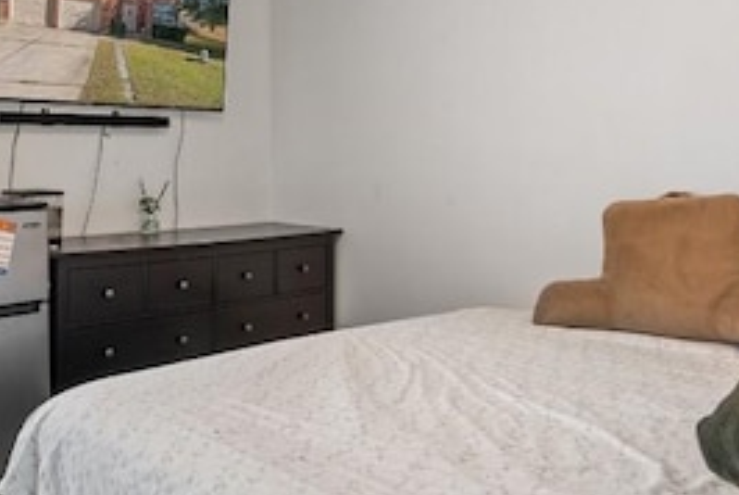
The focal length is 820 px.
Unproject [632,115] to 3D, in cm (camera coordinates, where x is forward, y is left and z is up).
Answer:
(323, -94, 51)

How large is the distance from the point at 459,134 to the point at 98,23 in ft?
5.47

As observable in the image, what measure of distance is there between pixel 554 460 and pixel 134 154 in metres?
2.67

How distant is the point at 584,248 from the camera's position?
338cm

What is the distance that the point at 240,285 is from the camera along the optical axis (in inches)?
145

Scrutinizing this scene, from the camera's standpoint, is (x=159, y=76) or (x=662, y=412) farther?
(x=159, y=76)

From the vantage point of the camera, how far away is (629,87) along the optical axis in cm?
322

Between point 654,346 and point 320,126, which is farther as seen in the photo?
point 320,126

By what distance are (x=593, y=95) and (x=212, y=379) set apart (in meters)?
1.97

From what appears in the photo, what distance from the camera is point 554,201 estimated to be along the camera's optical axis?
11.3 feet

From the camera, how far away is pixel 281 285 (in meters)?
3.90

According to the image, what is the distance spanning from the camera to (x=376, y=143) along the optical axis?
4.00 metres

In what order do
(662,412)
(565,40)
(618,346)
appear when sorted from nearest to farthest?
(662,412) < (618,346) < (565,40)

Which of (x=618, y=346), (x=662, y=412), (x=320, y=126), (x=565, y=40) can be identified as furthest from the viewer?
(x=320, y=126)

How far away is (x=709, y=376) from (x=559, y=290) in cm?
75

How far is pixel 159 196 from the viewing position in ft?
12.9

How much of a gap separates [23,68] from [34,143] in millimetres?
359

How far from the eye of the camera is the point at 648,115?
3.19 m

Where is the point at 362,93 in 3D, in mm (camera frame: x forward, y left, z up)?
(4023, 48, 764)

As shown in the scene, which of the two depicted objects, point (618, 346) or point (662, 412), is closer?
point (662, 412)

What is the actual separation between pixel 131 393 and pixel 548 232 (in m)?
2.04

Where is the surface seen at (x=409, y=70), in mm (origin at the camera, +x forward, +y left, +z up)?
(3835, -171, 827)

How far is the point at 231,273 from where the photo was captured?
3635 mm
